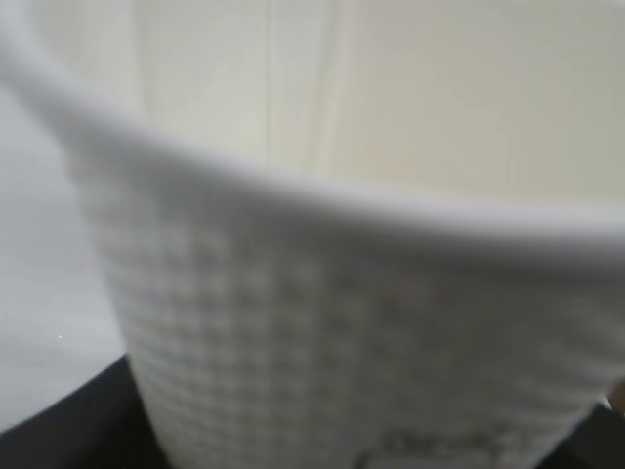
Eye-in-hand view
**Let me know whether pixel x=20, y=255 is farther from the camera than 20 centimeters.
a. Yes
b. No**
a

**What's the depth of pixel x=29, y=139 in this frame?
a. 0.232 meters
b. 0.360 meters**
b

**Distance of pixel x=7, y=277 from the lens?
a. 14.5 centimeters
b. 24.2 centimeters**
b

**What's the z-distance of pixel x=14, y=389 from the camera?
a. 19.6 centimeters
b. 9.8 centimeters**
a

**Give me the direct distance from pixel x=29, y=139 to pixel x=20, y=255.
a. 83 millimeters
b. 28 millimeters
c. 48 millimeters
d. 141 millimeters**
d

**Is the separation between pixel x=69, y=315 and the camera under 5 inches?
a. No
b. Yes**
a

